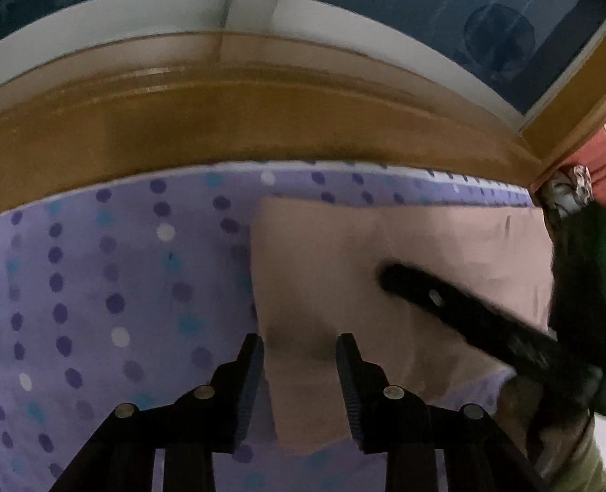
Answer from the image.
> Can you estimate how far the point at (x=481, y=239) is from the point at (x=373, y=349)? [centimetres] Answer in JSON.
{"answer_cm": 21.9}
> Find which of the point at (x=481, y=239) and the point at (x=169, y=373) lies farther from the camera. Answer in JSON.
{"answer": "point at (x=481, y=239)"}
> Find the depth of the point at (x=354, y=313). [centimetres] Answer in JSON.
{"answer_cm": 16.9}
> Is the point at (x=141, y=104) out past 20 cm from the camera? Answer in JSON.
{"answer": false}
> Identify the one closer to the camera: the point at (x=523, y=190) or the point at (x=281, y=167). Answer in JSON.
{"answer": "point at (x=281, y=167)"}
